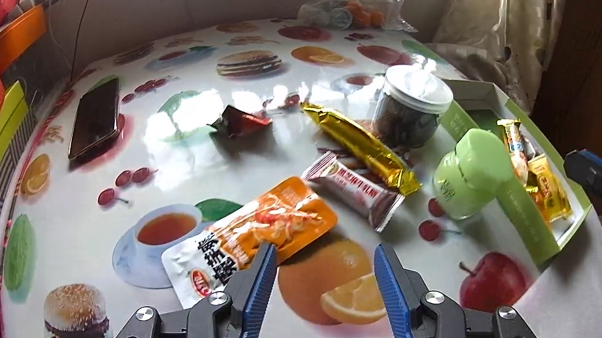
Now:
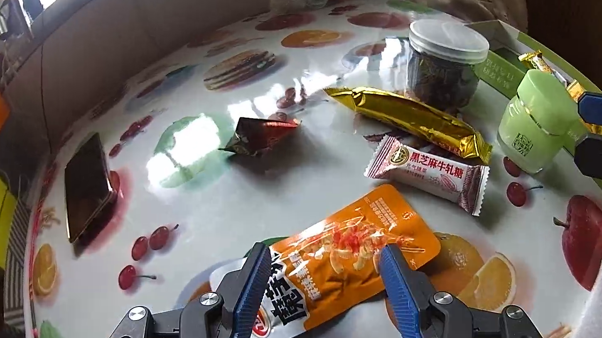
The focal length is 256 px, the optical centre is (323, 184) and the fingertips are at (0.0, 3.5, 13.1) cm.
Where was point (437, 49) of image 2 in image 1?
[399, 94]
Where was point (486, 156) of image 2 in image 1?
[408, 190]
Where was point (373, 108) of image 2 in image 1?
[332, 127]
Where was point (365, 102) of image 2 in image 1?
[327, 121]
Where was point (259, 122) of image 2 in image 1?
[240, 113]
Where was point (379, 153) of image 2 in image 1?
[318, 163]
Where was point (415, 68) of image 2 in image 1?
[382, 104]
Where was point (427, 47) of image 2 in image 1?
[392, 90]
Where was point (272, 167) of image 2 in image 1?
[239, 150]
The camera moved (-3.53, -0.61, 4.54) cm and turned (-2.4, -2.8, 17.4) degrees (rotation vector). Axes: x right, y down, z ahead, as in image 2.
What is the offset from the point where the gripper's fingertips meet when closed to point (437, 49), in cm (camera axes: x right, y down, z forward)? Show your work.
Same point in image 1: (399, 94)
Lens distortion: too large to triangulate
Depth by eye ≈ 15.5 cm
Right of the camera ≈ 8.3 cm
Down from the camera ≈ -9.9 cm
From the fingertips = (right, down, depth) - fingertips = (8.3, -9.9, 15.5) - (0.0, 3.5, 13.1) = (8.3, -13.4, 2.4) cm
Between the fingers? no
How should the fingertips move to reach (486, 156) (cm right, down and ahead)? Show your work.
Same point in image 1: (408, 190)
Lens distortion: too large to triangulate
Depth by eye ≈ 14.4 cm
Right of the camera ≈ 10.8 cm
Down from the camera ≈ -1.8 cm
From the fingertips = (right, down, depth) - fingertips = (10.8, -1.8, 14.4) - (0.0, 3.5, 13.1) = (10.8, -5.3, 1.3) cm
Between the fingers? no
